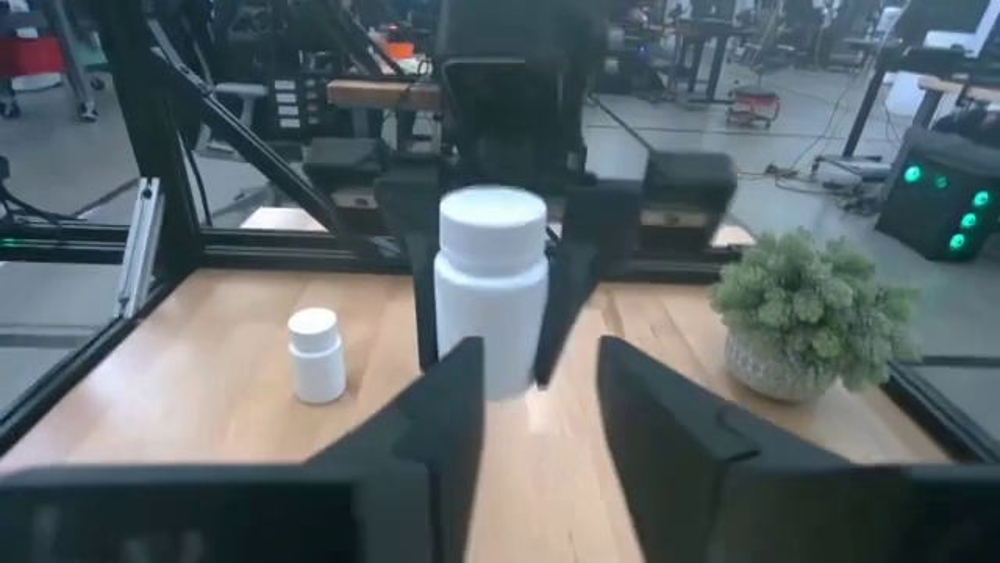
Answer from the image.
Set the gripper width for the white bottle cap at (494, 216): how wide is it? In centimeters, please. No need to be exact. approximately 3 cm
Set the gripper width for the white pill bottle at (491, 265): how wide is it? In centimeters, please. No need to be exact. approximately 4 cm
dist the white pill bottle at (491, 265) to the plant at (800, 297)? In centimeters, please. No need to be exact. approximately 32 cm
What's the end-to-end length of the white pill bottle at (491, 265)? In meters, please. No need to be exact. approximately 0.08 m
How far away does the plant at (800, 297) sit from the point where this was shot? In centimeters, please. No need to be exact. approximately 38 cm
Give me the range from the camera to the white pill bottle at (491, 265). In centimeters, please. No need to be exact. approximately 16 cm
